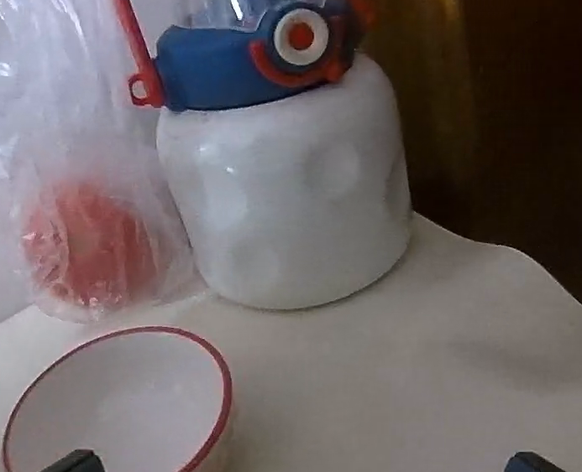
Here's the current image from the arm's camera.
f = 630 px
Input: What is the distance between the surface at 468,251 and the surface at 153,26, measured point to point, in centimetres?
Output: roughly 17.9 cm
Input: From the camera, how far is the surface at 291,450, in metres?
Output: About 0.217 m.
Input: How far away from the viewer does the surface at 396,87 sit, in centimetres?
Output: Maybe 32.4 cm.
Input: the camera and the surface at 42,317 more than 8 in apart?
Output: yes
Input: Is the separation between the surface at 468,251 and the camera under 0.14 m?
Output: no
